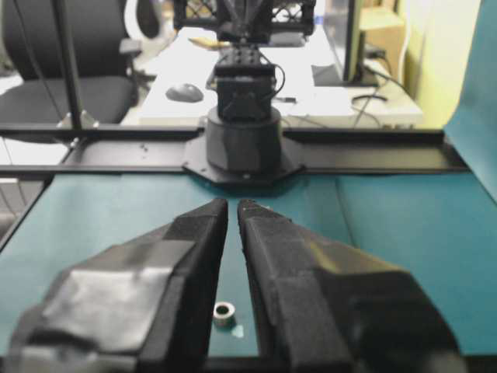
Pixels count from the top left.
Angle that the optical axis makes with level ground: 29 deg
